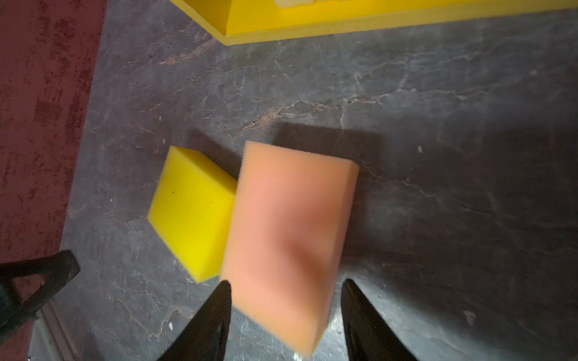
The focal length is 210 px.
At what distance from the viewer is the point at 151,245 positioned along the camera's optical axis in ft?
0.768

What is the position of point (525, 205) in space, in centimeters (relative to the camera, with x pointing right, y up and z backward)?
(10.7, -1.0, -9.8)

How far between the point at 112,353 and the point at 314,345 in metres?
0.301

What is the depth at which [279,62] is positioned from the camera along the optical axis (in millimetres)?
165

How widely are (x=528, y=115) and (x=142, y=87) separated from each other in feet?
1.176

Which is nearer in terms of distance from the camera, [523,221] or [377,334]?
[377,334]

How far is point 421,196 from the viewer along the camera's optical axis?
0.116 metres

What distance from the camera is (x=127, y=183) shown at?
269mm

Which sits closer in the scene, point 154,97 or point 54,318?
point 154,97

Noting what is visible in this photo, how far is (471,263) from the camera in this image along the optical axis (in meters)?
0.106

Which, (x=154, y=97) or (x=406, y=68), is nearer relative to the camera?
(x=406, y=68)

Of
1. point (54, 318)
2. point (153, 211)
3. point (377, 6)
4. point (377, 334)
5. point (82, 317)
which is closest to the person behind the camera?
point (377, 334)

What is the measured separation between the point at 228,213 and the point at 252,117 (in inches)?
3.06

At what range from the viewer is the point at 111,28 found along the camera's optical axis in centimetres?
32.6

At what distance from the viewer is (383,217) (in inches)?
4.91

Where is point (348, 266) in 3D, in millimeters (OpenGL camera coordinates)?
(37, -50, -133)

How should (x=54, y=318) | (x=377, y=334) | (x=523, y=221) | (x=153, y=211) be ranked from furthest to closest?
(x=54, y=318) → (x=153, y=211) → (x=523, y=221) → (x=377, y=334)

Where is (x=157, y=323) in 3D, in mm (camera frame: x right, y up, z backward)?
(-140, -141, -221)

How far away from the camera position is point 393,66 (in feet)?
0.413

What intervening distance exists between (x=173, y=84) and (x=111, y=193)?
7.01 inches

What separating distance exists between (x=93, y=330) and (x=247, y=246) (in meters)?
0.332

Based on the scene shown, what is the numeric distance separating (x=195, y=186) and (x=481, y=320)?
182 mm

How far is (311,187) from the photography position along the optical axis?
0.376 ft
